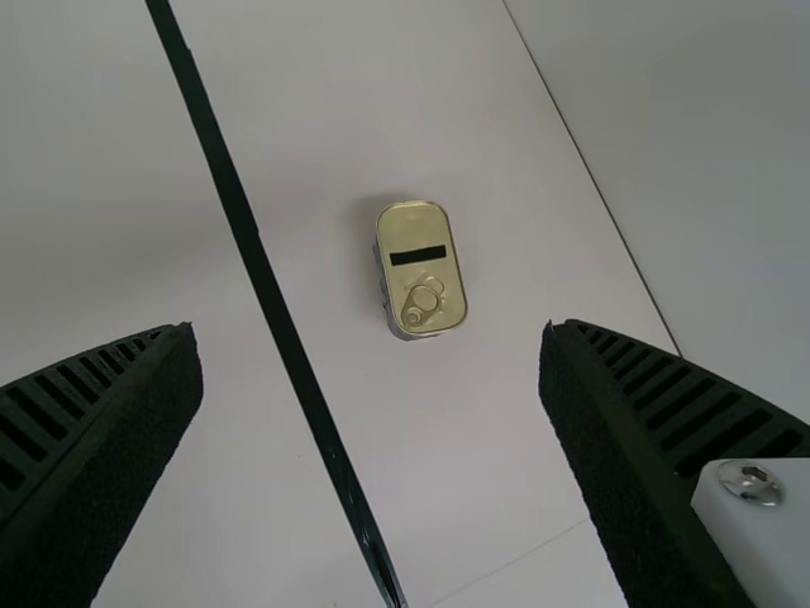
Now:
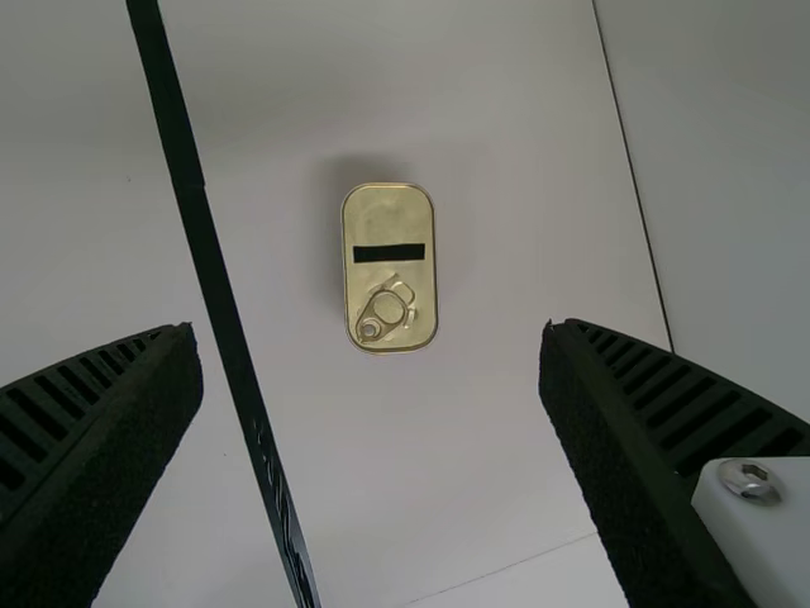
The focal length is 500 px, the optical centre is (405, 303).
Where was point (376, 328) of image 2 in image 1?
[418, 315]
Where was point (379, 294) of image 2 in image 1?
[415, 288]
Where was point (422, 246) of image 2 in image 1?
[443, 247]
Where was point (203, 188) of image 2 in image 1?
[257, 234]
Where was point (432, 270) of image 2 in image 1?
[454, 264]
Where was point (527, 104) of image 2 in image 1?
[502, 142]
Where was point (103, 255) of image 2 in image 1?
[180, 295]
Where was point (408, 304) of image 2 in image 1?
[440, 294]
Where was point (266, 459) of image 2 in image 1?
[335, 455]
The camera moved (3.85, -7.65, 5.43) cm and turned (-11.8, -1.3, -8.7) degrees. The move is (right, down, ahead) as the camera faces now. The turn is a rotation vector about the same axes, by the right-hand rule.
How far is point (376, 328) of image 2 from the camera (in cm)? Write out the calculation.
Match in image 1: (418, 315)
Lens distortion: small
Without the rotation = (418, 315) rotated by (11.8, 1.3, 8.7) degrees = (436, 214)
Shift in y = 214 - 328 = -114 px
Pixels from centre = 214 - 303 = -89 px
Depth = (focal length * move down - pixels from centre * move ahead) / shift = (500 * (-7.65) - (-89) * 5.43) / (-114) = (-3825 - (-483.27)) / (-114) = -3341.73 / (-114) = 29.3 cm
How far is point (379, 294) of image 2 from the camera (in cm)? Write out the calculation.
Match in image 1: (415, 288)
Lens distortion: small
Without the rotation = (415, 288) rotated by (11.8, 1.3, 8.7) degrees = (437, 186)
Shift in y = 186 - 294 = -108 px
Pixels from centre = 186 - 303 = -117 px
Depth = (focal length * move down - pixels from centre * move ahead) / shift = (500 * (-7.65) - (-117) * 5.43) / (-108) = (-3825 - (-635.31)) / (-108) = -3189.69 / (-108) = 29.5 cm
